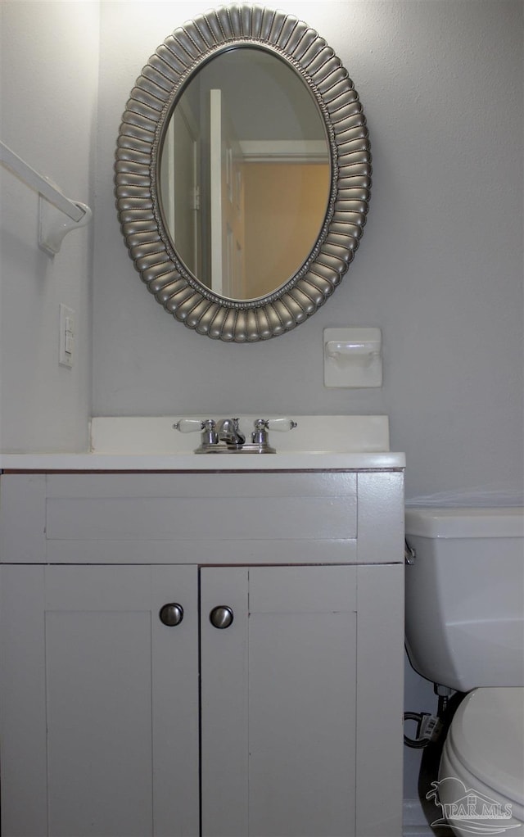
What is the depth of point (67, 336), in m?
1.450
